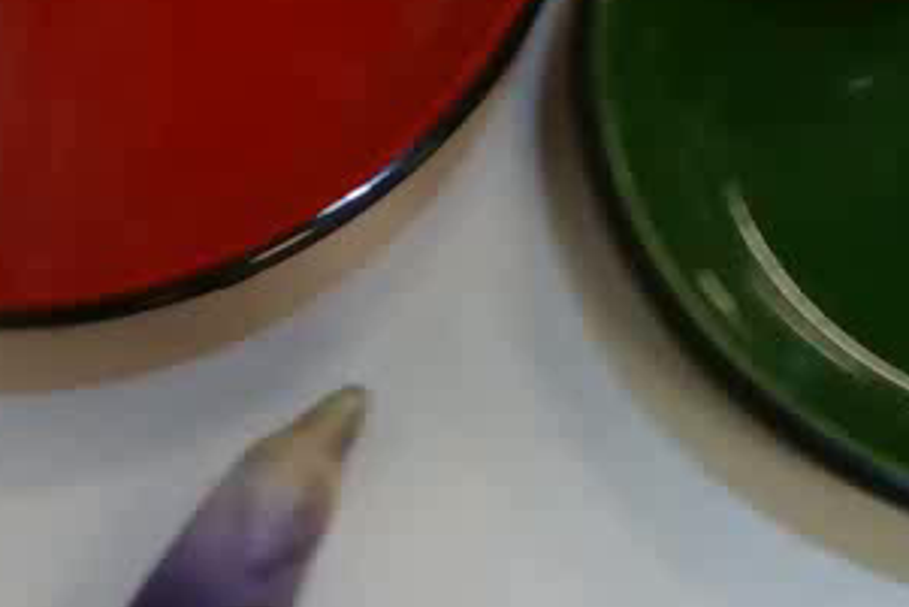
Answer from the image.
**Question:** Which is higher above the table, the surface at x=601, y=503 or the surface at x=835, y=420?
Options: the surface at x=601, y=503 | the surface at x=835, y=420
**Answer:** the surface at x=835, y=420

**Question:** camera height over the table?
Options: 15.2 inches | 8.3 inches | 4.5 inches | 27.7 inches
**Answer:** 15.2 inches

